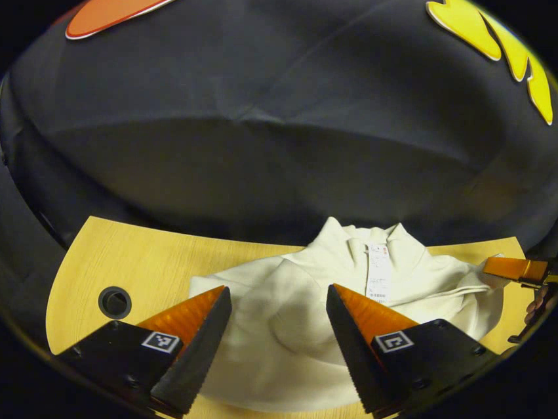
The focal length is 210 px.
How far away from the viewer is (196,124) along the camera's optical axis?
20.9 cm

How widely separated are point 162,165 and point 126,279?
7.52 inches

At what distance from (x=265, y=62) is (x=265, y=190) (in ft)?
0.591

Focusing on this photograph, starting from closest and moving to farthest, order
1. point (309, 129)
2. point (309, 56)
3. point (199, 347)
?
point (199, 347), point (309, 56), point (309, 129)

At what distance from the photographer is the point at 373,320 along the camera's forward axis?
0.089m

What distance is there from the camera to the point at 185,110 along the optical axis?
0.641 ft

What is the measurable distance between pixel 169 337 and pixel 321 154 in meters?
0.240

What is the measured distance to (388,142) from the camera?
0.218 meters

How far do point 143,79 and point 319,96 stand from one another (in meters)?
0.208

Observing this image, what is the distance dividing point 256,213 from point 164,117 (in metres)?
0.197

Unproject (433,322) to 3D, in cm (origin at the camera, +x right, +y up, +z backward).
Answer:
(7.8, -6.7, -7.1)

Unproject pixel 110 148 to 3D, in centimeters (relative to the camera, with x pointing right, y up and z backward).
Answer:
(-25.2, 9.8, -22.4)

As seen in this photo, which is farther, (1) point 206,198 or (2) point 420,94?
(1) point 206,198

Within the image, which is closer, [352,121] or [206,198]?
[352,121]

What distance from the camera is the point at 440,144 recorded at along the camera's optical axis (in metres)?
0.210

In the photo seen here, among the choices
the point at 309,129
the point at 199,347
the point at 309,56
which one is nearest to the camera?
the point at 199,347

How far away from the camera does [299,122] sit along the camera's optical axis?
0.208 m

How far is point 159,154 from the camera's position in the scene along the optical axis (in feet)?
0.775

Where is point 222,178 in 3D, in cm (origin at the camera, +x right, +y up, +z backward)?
(-7.4, 4.6, -26.3)

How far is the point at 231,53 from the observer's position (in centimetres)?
15.2

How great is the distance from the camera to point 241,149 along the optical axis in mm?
233

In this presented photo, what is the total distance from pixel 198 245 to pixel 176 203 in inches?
3.27

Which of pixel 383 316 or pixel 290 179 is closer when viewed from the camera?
pixel 383 316
